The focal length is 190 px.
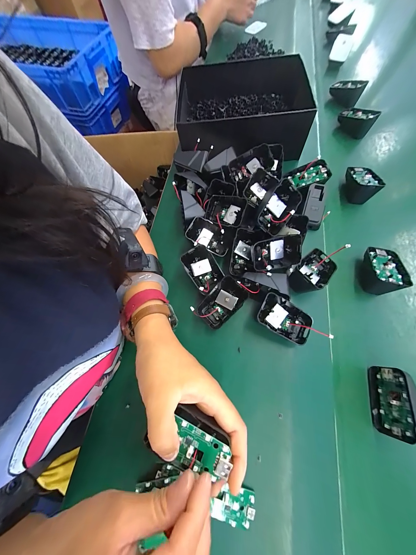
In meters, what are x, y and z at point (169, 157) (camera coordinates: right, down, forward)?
(-0.127, -0.392, 0.634)

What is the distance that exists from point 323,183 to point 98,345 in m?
0.386

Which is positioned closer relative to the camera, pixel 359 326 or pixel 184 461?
pixel 184 461

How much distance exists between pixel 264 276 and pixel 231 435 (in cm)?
17.5

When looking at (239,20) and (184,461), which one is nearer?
(184,461)

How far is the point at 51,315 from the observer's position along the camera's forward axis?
0.141m

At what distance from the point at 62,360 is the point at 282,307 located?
244mm

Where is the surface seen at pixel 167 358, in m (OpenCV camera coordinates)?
(-0.036, 0.072, 0.173)

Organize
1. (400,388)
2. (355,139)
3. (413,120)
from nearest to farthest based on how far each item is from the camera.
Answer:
(400,388), (355,139), (413,120)

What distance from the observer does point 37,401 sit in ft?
0.506

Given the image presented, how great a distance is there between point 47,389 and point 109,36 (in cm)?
132.5

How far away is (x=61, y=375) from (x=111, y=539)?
0.364 ft

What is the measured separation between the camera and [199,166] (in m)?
0.360

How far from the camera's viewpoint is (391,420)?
0.218m

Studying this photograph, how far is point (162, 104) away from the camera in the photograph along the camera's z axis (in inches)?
26.36

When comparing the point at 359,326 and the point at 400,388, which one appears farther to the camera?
the point at 359,326

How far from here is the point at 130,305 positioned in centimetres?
21.7

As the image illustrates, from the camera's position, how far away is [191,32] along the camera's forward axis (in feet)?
1.736

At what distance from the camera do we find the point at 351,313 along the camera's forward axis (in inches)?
11.10

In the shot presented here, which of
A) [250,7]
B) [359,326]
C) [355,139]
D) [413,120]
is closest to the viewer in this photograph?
[359,326]

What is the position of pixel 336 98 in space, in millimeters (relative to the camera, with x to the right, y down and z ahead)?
(306, -426, 461)

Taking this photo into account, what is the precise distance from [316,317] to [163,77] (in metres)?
0.803

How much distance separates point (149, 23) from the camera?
0.479 m
